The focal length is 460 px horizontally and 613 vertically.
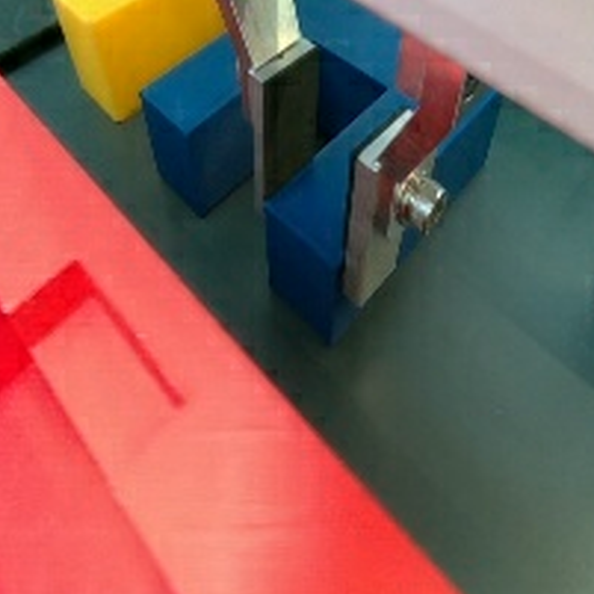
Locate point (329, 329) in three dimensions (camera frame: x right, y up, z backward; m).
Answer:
(0.011, -0.008, -0.153)

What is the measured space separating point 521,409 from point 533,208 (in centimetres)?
7.3

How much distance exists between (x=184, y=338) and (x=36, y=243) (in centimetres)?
4.3

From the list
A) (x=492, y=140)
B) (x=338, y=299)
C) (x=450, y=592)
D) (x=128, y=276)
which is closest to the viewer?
(x=450, y=592)

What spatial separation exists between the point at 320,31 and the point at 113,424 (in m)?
0.17

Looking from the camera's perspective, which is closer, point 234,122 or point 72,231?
point 72,231

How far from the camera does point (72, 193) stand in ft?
0.38

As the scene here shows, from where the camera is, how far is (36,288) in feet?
0.33

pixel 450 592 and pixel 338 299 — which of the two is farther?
pixel 338 299

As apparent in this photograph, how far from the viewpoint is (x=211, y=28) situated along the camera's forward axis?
0.24m

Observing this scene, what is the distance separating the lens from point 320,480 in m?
0.08

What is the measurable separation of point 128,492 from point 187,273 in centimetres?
10.3

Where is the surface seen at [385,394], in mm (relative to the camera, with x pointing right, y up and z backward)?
(28, -23, -146)

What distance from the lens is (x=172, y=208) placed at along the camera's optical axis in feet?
0.63

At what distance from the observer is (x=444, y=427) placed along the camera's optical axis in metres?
0.14

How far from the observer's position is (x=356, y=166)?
122 millimetres

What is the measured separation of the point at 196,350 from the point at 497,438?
0.10m

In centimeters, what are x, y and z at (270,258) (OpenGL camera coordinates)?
(-0.9, 1.0, -16.4)

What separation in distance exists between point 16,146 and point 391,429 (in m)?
0.12

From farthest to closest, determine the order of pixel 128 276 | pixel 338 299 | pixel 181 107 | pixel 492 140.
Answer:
1. pixel 492 140
2. pixel 181 107
3. pixel 338 299
4. pixel 128 276

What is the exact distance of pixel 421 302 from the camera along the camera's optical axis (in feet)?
0.54

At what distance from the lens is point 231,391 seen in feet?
0.28
